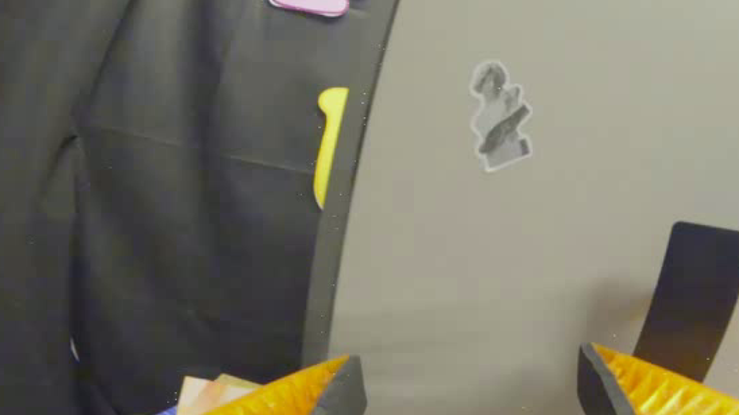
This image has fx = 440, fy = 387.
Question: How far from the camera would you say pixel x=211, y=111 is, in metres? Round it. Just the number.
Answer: 0.84

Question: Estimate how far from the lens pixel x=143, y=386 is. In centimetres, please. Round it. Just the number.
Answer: 84

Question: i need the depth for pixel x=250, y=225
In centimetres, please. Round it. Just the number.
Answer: 86

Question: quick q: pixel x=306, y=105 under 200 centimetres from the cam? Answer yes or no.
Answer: yes

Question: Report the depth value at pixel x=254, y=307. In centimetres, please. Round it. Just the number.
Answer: 88

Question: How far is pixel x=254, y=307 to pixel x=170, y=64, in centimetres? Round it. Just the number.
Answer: 61

